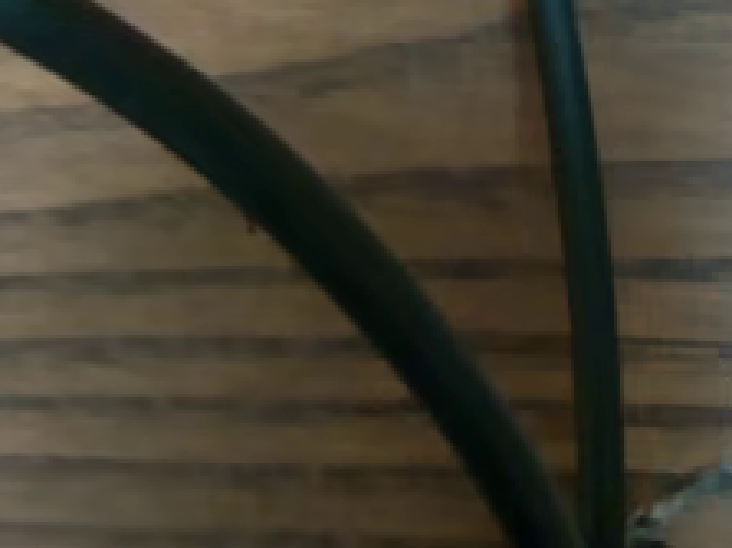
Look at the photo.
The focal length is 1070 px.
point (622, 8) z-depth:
97mm.
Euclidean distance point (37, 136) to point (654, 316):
65mm.
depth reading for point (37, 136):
118mm.
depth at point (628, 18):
96mm.
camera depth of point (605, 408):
96mm.
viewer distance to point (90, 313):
116mm.
